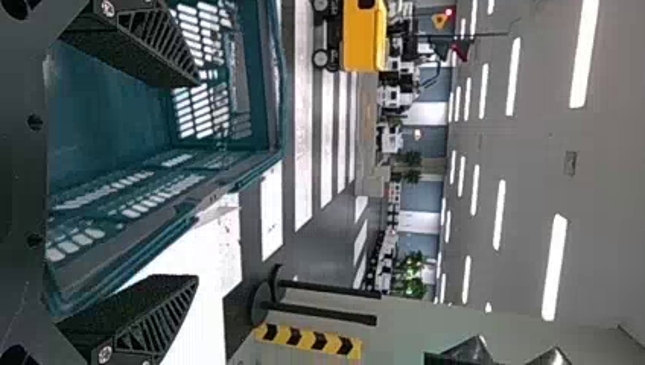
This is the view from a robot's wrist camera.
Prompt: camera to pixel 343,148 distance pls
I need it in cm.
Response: 514.5

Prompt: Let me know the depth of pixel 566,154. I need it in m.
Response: 3.506

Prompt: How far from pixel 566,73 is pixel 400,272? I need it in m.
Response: 8.168

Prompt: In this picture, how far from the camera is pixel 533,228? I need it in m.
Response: 4.303

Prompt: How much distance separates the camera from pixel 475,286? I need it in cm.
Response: 725.9

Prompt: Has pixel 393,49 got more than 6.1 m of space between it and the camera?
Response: yes

